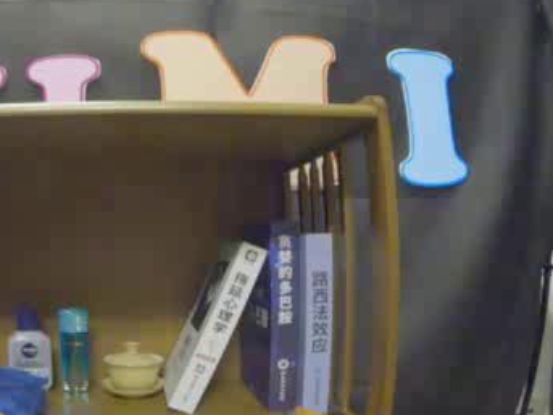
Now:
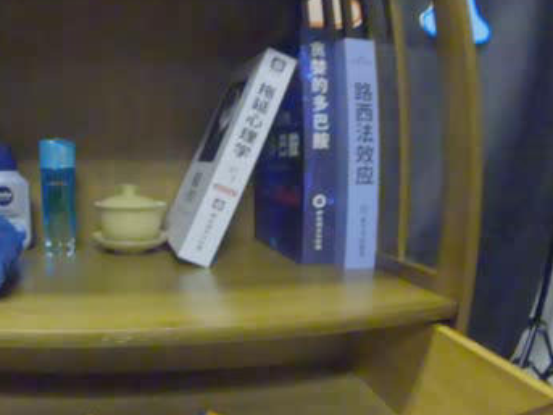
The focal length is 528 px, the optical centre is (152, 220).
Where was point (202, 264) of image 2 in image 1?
[188, 412]
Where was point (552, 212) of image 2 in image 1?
[533, 323]
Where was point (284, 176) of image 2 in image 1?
[259, 340]
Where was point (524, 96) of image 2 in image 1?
[501, 223]
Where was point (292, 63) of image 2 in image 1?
[263, 254]
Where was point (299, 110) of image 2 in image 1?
[268, 292]
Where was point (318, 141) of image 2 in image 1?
[283, 317]
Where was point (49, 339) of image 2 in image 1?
out of view
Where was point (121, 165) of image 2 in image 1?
[127, 323]
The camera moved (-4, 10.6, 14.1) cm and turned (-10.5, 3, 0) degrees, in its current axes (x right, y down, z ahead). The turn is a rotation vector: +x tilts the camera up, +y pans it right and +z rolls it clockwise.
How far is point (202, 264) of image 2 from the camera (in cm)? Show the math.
Same point in image 1: (188, 412)
Lens distortion: too large to triangulate
Depth ≈ 51.4 cm
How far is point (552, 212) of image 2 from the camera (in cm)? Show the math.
Same point in image 1: (533, 323)
Lens distortion: too large to triangulate
Depth ≈ 89.2 cm
